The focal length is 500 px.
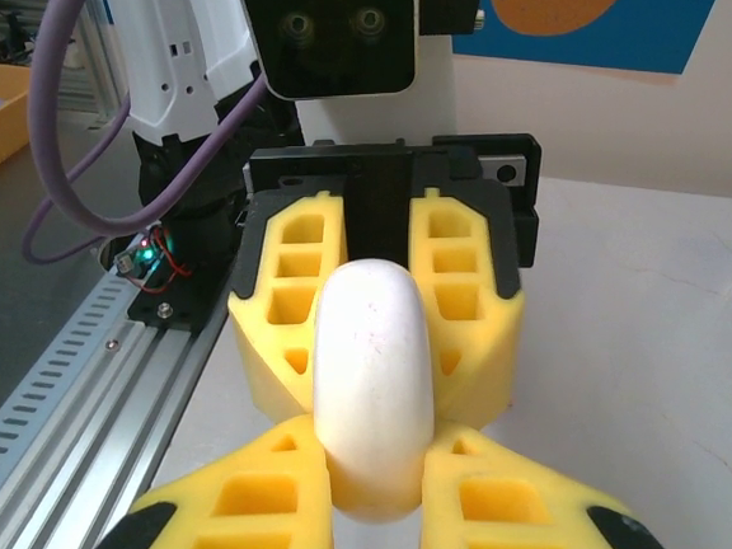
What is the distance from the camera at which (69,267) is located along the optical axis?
1.624ft

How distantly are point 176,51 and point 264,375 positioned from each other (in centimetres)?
33.1

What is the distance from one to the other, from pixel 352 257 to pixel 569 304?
38.4 centimetres

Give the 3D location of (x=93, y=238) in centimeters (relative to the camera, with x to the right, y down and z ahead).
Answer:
(-28.2, -3.7, 51.4)

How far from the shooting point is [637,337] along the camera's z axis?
1.501ft

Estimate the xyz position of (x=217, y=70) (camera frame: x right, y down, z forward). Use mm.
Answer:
(-81, -111, 270)

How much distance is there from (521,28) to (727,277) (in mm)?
379

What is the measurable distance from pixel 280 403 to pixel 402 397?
0.041 metres

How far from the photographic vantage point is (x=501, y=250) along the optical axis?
121mm

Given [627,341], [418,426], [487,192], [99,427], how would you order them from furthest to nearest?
[627,341], [99,427], [487,192], [418,426]

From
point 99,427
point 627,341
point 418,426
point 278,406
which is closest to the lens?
point 418,426

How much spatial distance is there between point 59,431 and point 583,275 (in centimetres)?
49.4

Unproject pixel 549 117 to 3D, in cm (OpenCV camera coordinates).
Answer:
(25.7, -22.0, 68.9)

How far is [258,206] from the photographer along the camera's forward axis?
13.7 cm

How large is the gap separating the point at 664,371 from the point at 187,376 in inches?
15.95

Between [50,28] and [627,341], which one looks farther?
[627,341]

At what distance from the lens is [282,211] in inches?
5.26

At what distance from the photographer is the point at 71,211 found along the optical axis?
15.8 centimetres

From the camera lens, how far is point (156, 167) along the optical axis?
0.404 meters

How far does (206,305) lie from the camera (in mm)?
457

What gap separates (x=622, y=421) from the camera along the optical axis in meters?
0.390

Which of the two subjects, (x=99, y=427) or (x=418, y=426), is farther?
(x=99, y=427)
